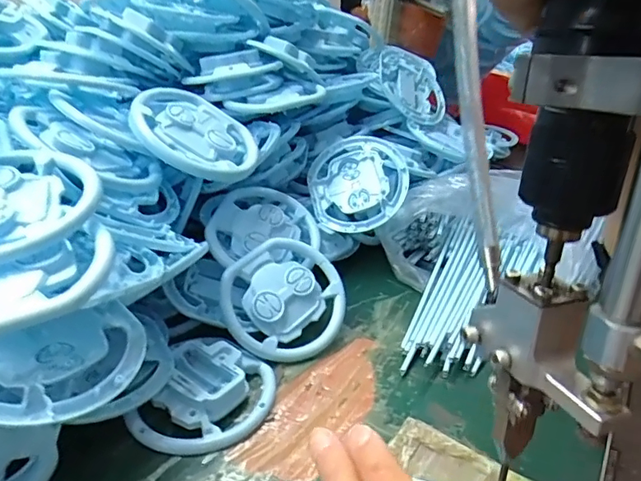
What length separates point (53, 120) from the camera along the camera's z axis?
36.4 centimetres

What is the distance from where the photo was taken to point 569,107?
0.119 metres

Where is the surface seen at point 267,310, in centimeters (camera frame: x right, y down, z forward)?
(-4.3, 5.7, 39.8)

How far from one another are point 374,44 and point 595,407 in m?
0.592

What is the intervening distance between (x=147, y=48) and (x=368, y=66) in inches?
11.44

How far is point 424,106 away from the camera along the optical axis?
58.3 centimetres

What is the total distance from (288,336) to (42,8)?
0.409 meters

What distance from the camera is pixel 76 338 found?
276mm

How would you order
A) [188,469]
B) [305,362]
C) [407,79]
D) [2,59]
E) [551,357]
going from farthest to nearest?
[407,79] → [2,59] → [305,362] → [188,469] → [551,357]

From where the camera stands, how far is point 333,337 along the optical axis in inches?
16.40

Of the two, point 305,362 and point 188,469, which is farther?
point 305,362

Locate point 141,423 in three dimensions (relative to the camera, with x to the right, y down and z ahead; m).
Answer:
(-0.119, 0.122, 0.333)

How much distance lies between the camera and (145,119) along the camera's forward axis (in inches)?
15.05

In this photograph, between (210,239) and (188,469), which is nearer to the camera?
(188,469)

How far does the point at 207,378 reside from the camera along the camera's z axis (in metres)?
0.363

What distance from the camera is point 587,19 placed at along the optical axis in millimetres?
112

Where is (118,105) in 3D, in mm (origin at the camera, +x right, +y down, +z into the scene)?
(-172, -116, 428)

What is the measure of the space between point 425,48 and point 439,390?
1.755 ft

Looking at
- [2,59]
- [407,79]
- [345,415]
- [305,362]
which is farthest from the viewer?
[407,79]

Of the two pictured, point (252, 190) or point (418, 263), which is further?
point (418, 263)

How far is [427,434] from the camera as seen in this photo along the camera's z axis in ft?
1.029

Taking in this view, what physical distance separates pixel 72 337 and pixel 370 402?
206 millimetres

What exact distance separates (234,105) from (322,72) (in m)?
0.158
